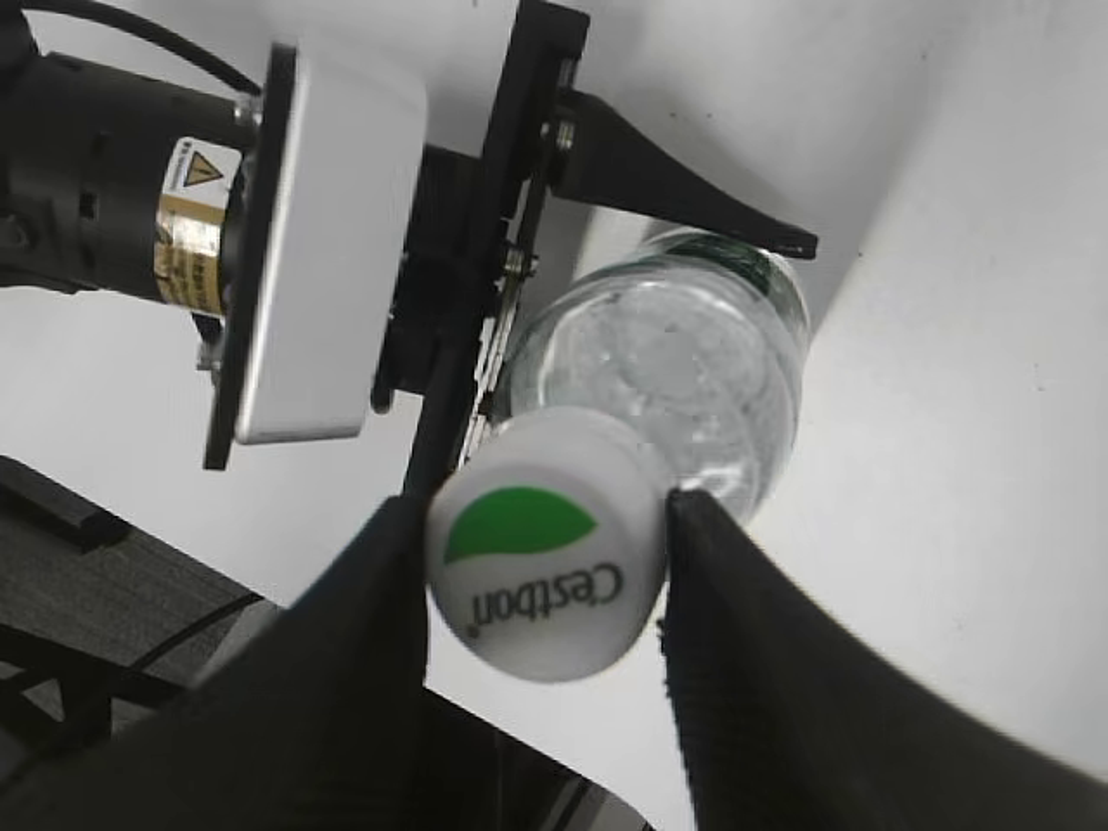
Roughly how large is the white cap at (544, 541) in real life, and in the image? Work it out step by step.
True size ≈ 3.6 cm
Edge pixels: (537, 681), (552, 407)
Apparent size = sqrt((552 - 537)^2 + (681 - 407)^2) = 274 px
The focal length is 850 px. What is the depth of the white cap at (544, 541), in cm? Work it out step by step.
Depth = focal length * true size / apparent size = 850 * 3.6 / 274 = 11.2 cm
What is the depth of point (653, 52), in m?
0.249
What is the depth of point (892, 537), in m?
0.267
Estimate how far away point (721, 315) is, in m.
0.157
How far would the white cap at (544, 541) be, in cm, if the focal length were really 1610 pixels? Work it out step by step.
Depth = focal length * true size / apparent size = 1610 * 3.6 / 274 = 21.2 cm
